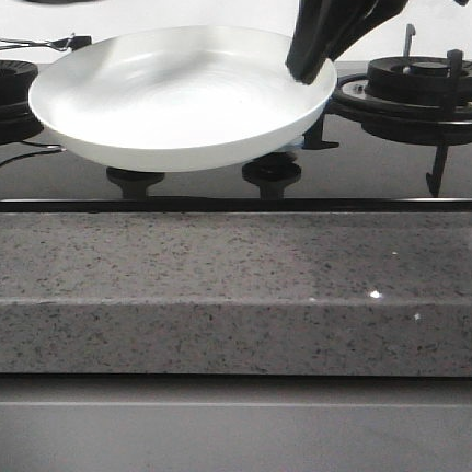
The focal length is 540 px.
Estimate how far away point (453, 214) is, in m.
0.306
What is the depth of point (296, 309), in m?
0.231
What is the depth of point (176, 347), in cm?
24.0
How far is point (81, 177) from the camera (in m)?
0.486
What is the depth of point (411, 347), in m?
0.237
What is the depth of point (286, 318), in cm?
23.3
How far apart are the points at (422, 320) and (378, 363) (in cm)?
2.8
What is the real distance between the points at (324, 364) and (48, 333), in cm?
12.4
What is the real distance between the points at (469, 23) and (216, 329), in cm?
72.0
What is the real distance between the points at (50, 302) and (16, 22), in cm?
64.9
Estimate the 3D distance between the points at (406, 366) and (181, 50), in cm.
27.2
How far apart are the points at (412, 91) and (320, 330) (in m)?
0.318
